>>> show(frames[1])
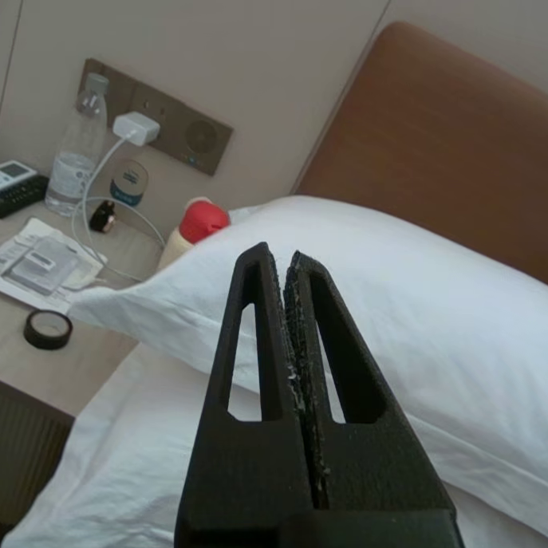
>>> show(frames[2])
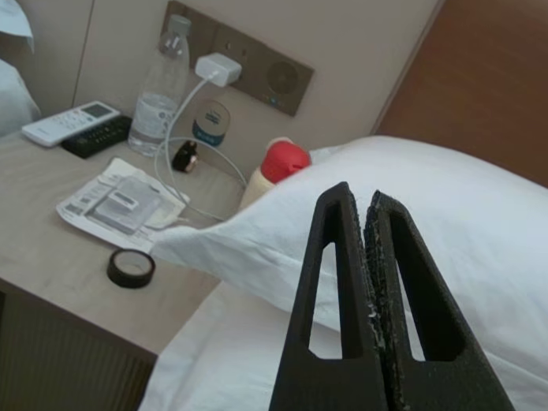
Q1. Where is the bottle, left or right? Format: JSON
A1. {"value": "left"}

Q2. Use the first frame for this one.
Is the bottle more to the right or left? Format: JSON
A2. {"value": "left"}

